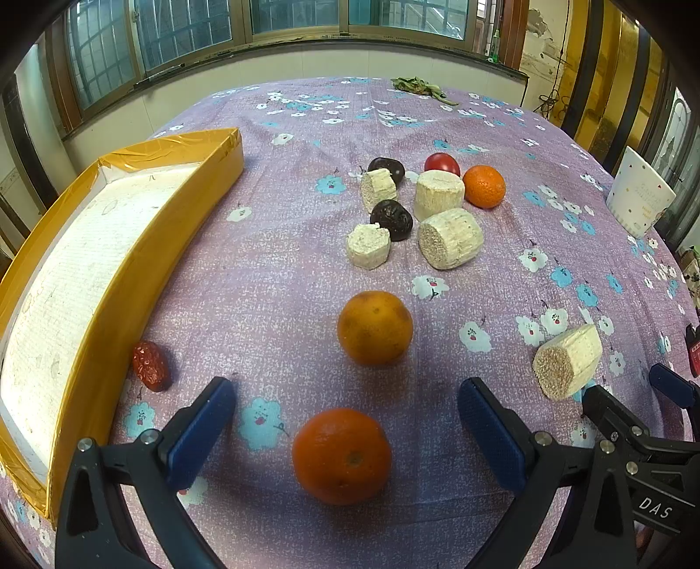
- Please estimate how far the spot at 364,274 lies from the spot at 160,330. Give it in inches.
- 5 inches.
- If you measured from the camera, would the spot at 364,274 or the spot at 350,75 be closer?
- The spot at 364,274.
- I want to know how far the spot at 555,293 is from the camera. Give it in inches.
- 5 inches.
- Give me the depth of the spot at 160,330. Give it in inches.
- 5 inches.
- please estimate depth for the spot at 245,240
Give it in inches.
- 6 inches.
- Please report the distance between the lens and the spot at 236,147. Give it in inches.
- 7 inches.
